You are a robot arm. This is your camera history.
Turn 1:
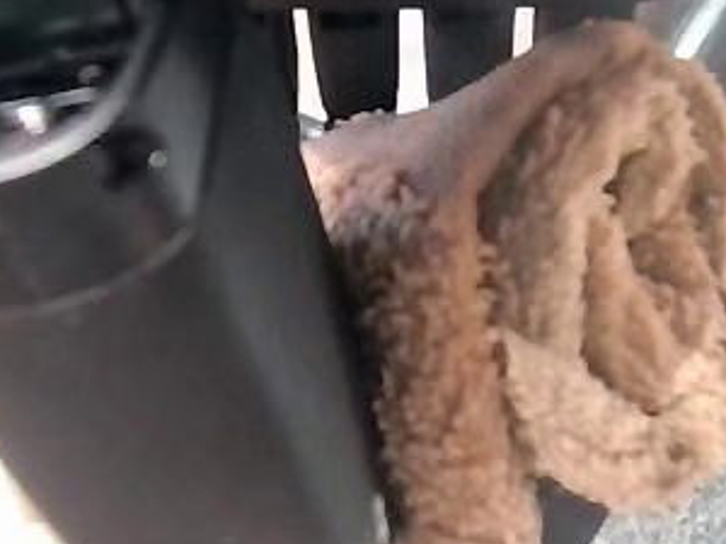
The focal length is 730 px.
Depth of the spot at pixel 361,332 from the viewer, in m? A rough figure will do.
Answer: 0.08 meters
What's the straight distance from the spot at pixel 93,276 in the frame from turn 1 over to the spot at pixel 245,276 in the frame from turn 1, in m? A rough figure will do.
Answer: 0.01 meters
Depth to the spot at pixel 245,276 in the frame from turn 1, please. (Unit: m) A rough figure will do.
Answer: 0.06 meters
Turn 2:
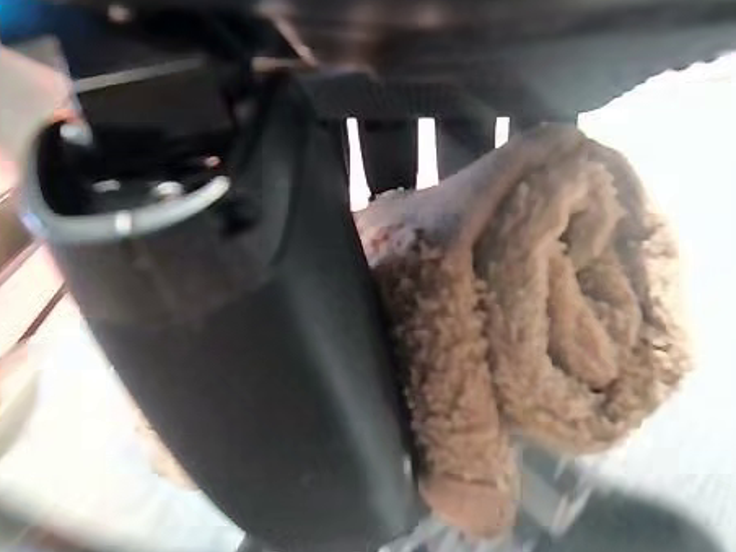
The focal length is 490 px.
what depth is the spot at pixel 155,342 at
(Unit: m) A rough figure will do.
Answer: 0.06 meters
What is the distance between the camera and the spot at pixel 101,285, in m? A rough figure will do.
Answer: 0.06 meters
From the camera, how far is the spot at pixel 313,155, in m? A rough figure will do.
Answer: 0.06 meters
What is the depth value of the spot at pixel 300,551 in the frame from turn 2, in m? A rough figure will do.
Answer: 0.09 meters
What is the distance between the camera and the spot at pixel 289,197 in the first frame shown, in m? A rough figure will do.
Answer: 0.07 meters
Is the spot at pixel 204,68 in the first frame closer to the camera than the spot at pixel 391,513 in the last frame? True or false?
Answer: True
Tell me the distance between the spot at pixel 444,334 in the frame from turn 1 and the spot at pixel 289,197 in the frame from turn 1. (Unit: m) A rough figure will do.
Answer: 0.02 meters
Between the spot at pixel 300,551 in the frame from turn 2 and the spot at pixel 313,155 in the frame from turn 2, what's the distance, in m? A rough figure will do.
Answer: 0.07 meters
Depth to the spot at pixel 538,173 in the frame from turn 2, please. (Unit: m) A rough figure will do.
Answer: 0.07 meters
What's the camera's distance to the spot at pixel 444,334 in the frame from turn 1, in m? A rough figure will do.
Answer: 0.08 meters
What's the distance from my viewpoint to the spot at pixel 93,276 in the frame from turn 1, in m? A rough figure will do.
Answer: 0.06 meters
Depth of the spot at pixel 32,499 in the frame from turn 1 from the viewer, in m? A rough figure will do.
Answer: 0.08 meters
